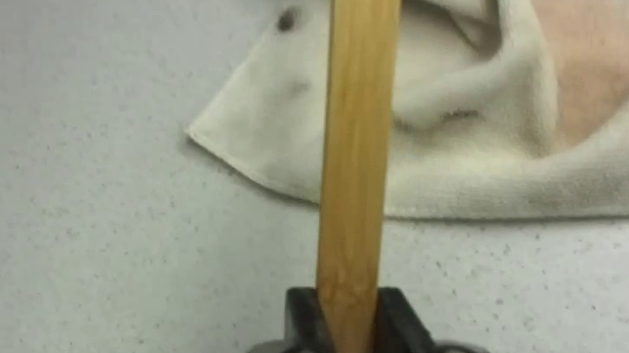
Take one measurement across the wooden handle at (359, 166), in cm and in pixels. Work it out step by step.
Physical size ≈ 1.5 cm
Edge pixels: (323, 164), (385, 168)
Size in pixels = sqrt((385 - 323)^2 + (168 - 164)^2) = 62 px
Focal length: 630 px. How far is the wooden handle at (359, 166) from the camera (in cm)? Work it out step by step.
Depth = focal length * physical size / size in pixels = 630 * 1.5 / 62 = 15.2 cm
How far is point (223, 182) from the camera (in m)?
0.329
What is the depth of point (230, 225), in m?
0.321
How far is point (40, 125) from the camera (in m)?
0.385
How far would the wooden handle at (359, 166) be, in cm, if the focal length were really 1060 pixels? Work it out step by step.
Depth = focal length * physical size / size in pixels = 1060 * 1.5 / 62 = 25.6 cm
